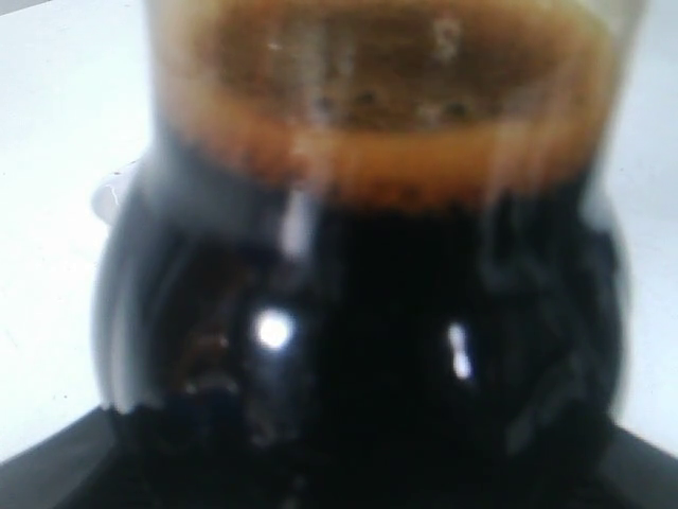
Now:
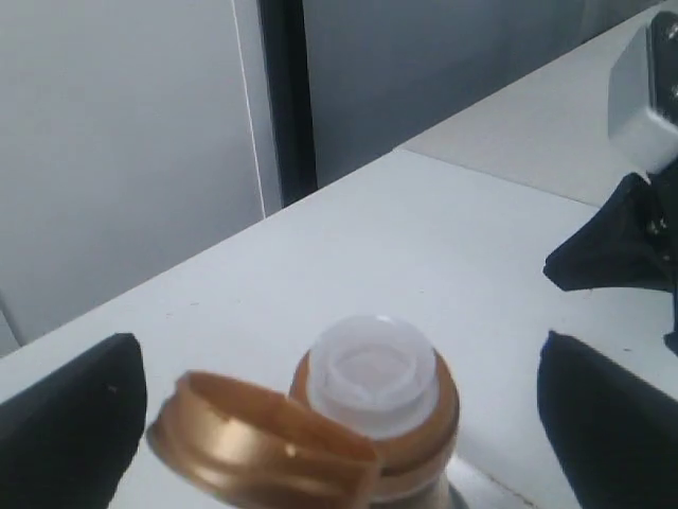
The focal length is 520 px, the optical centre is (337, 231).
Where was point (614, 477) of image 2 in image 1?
on the gripper
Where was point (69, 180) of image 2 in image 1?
out of view
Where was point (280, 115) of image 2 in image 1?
out of view
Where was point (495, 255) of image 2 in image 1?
out of view
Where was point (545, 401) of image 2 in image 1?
on the gripper
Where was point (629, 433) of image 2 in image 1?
on the gripper
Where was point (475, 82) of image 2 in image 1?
out of view
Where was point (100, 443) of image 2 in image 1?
on the gripper
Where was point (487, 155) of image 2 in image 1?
out of view
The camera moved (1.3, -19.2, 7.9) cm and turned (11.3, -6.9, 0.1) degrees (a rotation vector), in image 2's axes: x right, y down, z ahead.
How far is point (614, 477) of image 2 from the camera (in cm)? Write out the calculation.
Match in image 1: it moves with the camera, so can't triangulate
Depth ≈ 9.2 cm
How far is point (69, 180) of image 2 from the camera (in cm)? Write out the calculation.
Match in image 1: out of view, so can't triangulate
Depth ≈ 81.7 cm
